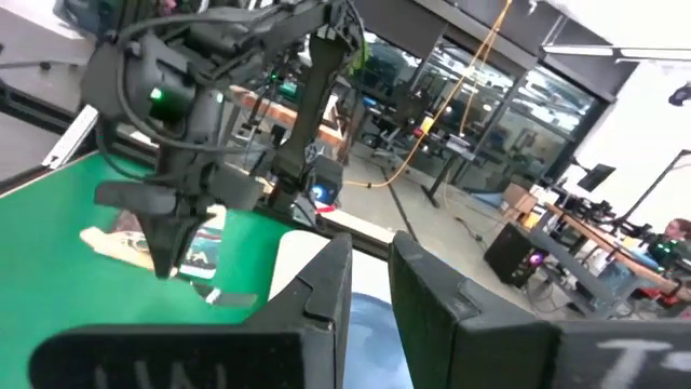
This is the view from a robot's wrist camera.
Which would the camera see as farther away: the spot at pixel (77,241) or the spot at pixel (475,61)? Format: JSON
=> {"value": "spot at pixel (475,61)"}
Between the spot at pixel (285,106) and the spot at pixel (577,121), what's the distance? I need it in meters. Format: JSON
=> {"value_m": 4.5}
What's the z-distance of the spot at pixel (285,106) from the camera? I need it in meters. Format: JSON
=> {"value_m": 1.6}
In the actual world, the spot at pixel (283,82) is how far from the spot at pixel (302,199)? I need it in meters. Format: JSON
=> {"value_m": 1.1}
From the camera's point of view, is the spot at pixel (516,86) or the spot at pixel (302,199) farther away? Format: JSON
=> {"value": "spot at pixel (516,86)"}
How far do you reckon the spot at pixel (475,61) is from the spot at pixel (77,241)? I need it in meters. Format: JSON
=> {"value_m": 4.5}
Report the depth value at the spot at pixel (577,121). I need it in meters. Format: JSON
=> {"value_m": 4.6}
